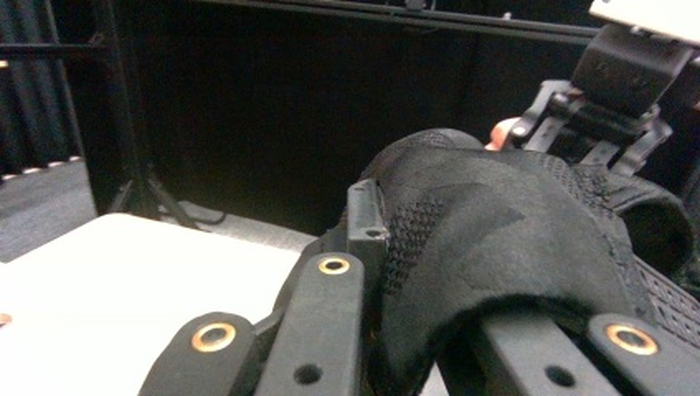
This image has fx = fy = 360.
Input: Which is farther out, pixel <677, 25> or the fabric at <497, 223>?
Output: Pixel <677, 25>
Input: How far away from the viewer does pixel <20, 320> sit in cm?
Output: 37.8 cm
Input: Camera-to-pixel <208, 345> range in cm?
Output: 5.9 cm
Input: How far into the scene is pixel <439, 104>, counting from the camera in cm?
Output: 114.4 cm
